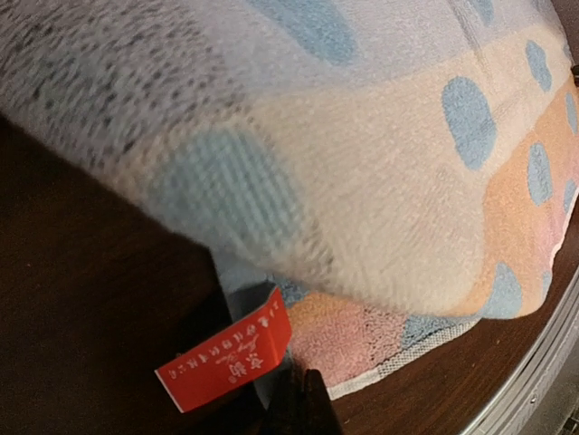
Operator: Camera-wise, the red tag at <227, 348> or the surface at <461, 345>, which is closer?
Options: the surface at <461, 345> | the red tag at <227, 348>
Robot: the red tag at <227, 348>
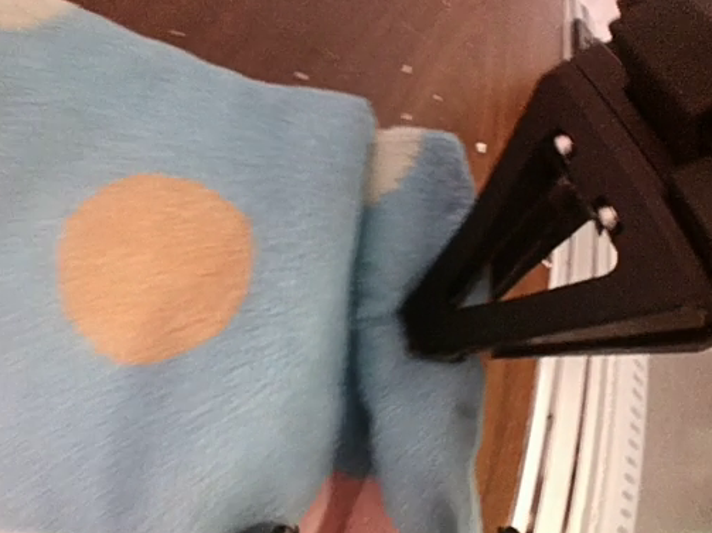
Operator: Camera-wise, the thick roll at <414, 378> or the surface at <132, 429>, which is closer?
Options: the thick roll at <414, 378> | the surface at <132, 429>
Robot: the surface at <132, 429>
